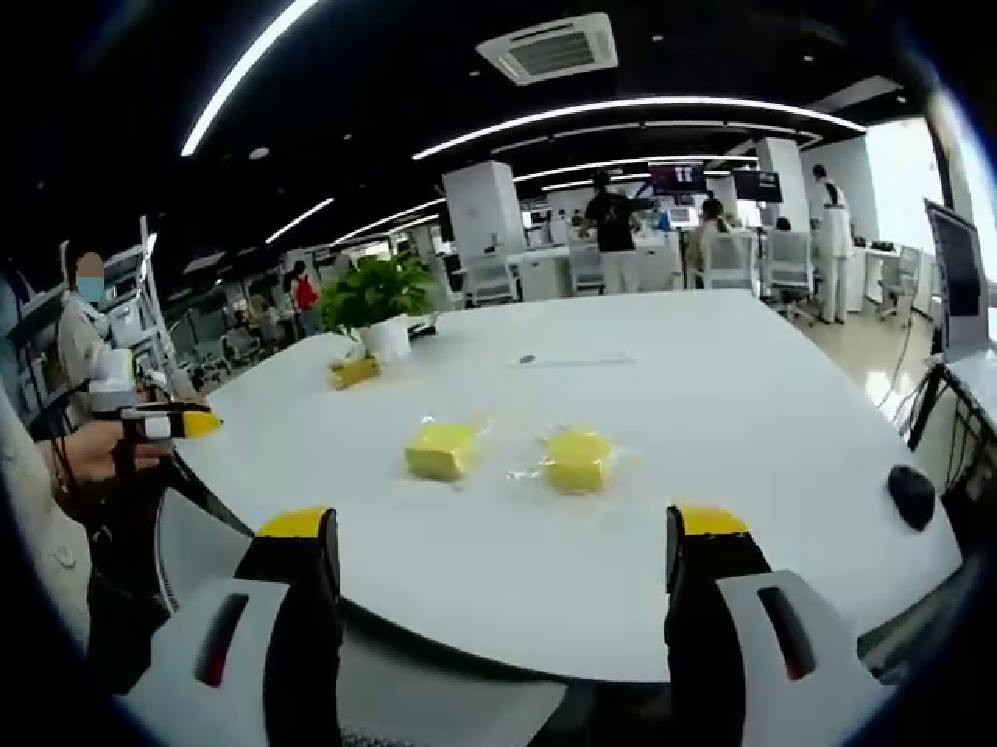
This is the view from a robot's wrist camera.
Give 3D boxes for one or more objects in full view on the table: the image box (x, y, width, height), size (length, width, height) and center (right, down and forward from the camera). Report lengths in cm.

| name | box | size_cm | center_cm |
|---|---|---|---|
| yellow wrapped block | [544, 430, 67, 63] | [7.3, 6.2, 4.1] | [9.5, 10.5, 37.4] |

